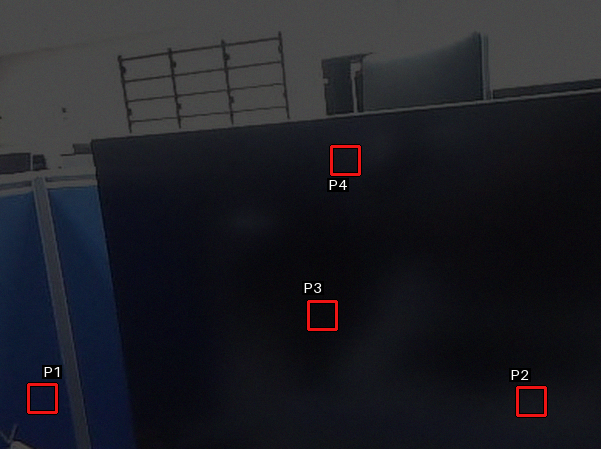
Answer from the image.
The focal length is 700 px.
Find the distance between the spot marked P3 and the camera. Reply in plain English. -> Roughly 0.647 m.
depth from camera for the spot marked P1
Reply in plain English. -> The camera is 0.973 m from the spot marked P1.
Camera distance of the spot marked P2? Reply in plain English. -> It's roughly 0.565 m from the lens.
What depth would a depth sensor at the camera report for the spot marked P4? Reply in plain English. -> Roughly 0.614 m from the viewpoint.
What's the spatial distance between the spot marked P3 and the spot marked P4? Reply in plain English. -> About 0.145 m.
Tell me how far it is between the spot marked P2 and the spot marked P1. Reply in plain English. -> Roughly 0.679 m in a straight line.
